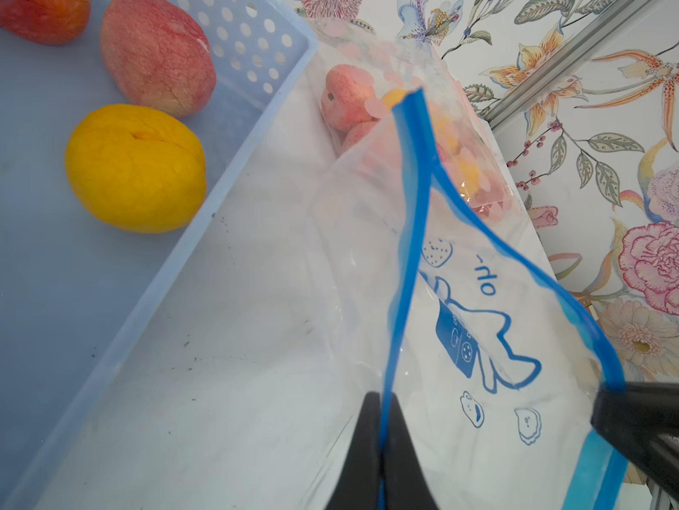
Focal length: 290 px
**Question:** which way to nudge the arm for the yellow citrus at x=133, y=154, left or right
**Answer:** left

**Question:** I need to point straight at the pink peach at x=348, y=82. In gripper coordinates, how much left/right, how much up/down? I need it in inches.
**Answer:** left by 1.2 in, up by 3.9 in

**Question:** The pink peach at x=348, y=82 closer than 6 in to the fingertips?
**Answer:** nope

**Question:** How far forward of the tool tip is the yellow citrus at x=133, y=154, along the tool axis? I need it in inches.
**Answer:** 3.3 in

